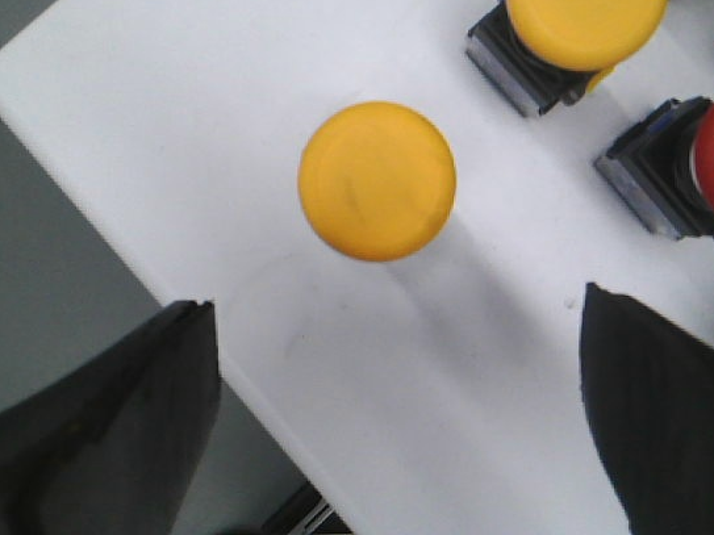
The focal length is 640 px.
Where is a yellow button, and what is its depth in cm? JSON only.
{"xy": [378, 167], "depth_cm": 15.3}
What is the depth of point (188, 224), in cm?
22.5
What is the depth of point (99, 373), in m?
0.08
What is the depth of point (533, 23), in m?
0.15
